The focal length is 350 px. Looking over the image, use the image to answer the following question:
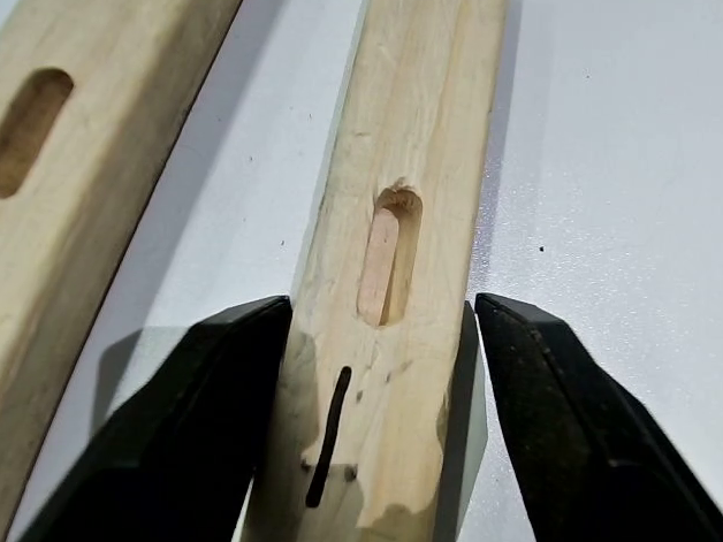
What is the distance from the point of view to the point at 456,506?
8.8 cm

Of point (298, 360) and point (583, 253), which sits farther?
point (583, 253)

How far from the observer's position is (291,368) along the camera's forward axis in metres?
0.077

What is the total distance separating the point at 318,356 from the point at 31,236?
7.5 cm

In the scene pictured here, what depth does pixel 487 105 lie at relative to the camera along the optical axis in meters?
0.096

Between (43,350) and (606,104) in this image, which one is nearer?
(43,350)

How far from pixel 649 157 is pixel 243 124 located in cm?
13.4

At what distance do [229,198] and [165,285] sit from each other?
0.110ft

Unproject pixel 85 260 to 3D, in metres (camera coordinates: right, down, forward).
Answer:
(-0.072, -0.003, 0.094)

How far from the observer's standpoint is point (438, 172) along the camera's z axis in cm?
9.2

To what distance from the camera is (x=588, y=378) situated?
58mm

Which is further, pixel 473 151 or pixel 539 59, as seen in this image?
pixel 539 59

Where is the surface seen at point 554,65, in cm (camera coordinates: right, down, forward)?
(6.6, -7.1, 12.2)

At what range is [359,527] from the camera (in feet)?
0.219

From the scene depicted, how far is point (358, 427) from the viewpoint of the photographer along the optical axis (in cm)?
7.2

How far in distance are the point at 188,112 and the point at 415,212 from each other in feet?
0.291

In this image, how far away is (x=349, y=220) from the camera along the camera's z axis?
0.089 metres

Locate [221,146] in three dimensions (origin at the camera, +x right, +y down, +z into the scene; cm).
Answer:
(-4.6, -4.1, 11.9)

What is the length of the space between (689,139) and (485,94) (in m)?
0.078

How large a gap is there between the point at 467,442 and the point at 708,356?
0.077 metres

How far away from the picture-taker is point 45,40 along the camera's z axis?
102 mm
